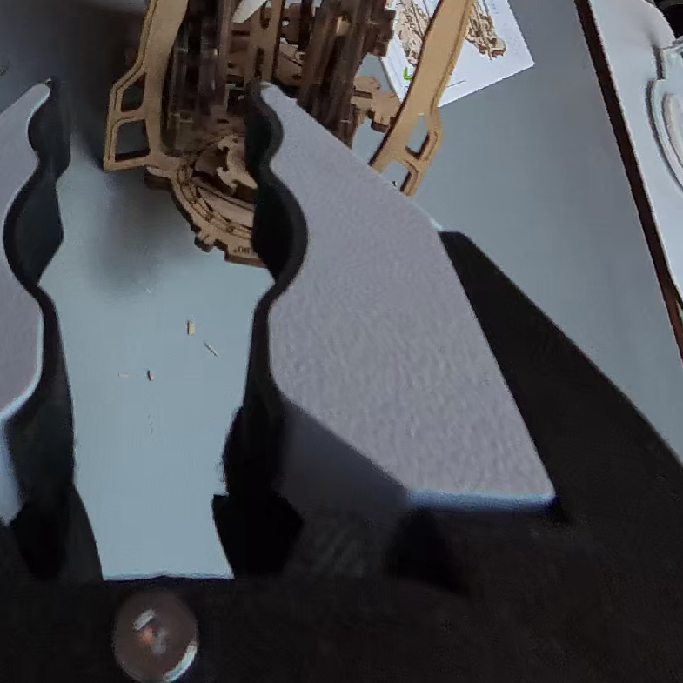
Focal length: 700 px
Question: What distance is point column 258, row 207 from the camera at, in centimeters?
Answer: Point column 258, row 207 sits about 10.7 cm away.

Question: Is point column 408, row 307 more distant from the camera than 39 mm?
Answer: Yes

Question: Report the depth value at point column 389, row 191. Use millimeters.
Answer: Roughly 104 mm.

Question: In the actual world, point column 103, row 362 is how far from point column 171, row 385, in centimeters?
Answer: Roughly 2.1 cm in a straight line.

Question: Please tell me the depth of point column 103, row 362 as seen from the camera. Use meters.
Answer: 0.163 m.

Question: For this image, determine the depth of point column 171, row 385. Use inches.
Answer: Close to 7.0 in.

